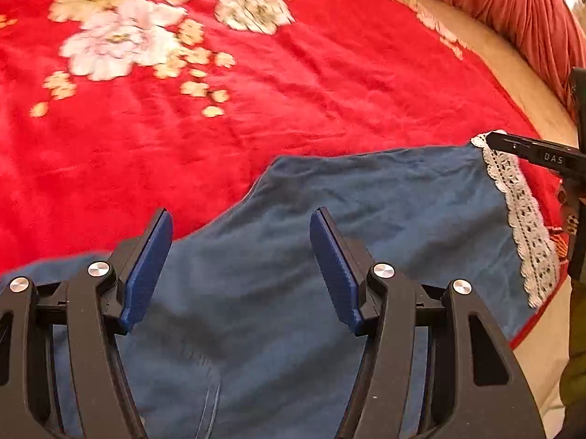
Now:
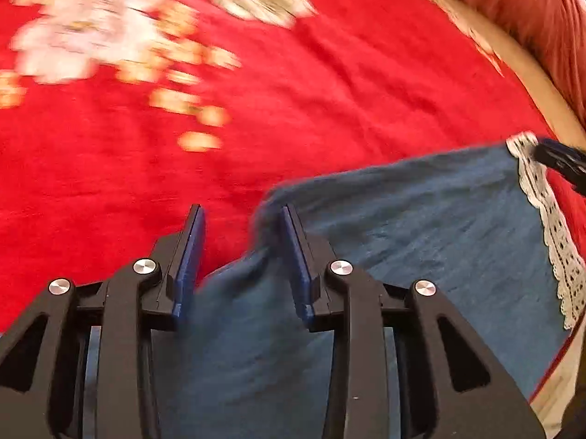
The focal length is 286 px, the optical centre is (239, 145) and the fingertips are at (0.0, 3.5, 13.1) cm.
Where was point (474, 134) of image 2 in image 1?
[425, 107]
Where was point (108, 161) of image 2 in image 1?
[153, 129]
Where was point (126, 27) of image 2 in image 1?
[155, 39]
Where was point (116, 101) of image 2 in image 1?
[155, 90]
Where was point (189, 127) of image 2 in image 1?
[206, 104]
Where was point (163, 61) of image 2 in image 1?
[185, 63]
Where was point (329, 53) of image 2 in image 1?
[304, 51]
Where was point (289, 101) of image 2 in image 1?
[274, 86]
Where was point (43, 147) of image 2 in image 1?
[103, 123]
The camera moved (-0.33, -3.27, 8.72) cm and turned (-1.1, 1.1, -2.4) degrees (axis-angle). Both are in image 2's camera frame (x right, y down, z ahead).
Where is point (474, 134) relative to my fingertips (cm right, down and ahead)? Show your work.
Match in image 1: (425, 107)
Lens distortion: too large to triangulate
Depth ~ 19.9 cm
Right of the camera ~ 22.0 cm
Down from the camera ~ -1.1 cm
From the fingertips = (right, down, depth) - fingertips = (22.0, -1.1, 19.9) - (0.0, 3.5, 13.1) = (22.0, -4.6, 6.8) cm
If I closed now, would that point be between the fingertips? no
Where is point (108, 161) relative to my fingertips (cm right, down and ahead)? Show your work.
Match in image 1: (153, 129)
Lens distortion: too large to triangulate
Depth ~ 15.0 cm
Right of the camera ~ -7.4 cm
Down from the camera ~ 0.9 cm
From the fingertips = (right, down, depth) - fingertips = (-7.4, 0.9, 15.0) - (0.0, 3.5, 13.1) = (-7.4, -2.6, 1.9) cm
If I closed now, would that point be between the fingertips? no
